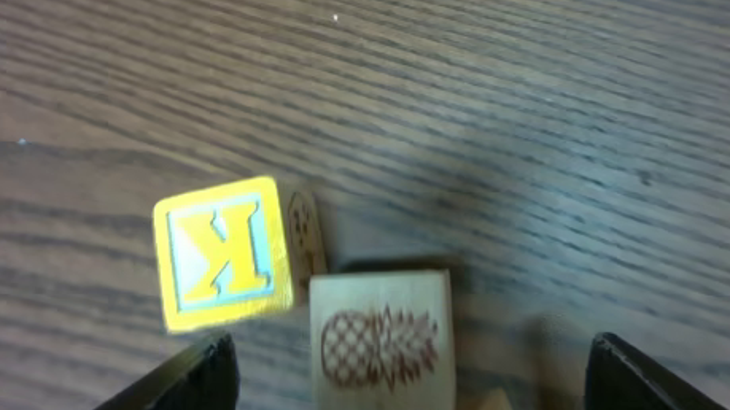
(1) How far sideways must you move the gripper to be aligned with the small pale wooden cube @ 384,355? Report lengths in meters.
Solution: left 0.005
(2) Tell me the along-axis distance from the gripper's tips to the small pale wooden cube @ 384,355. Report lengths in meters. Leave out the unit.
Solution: 0.009
